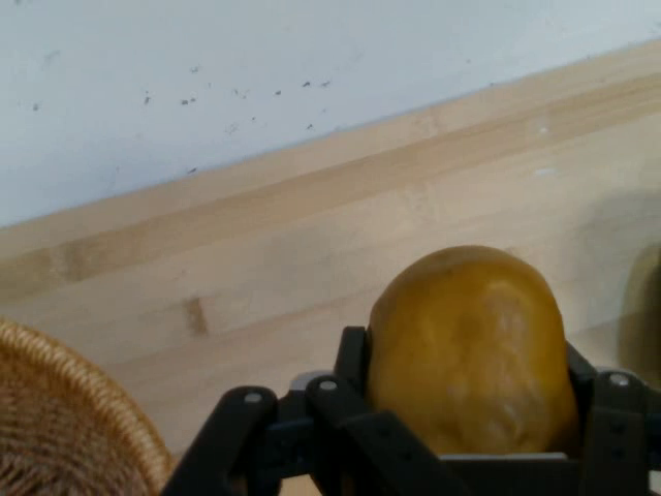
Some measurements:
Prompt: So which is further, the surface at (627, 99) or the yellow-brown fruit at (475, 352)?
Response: surface at (627, 99)

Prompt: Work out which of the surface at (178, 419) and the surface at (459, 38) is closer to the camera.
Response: surface at (178, 419)

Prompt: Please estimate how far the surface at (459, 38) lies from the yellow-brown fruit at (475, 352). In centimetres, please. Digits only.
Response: 29.4

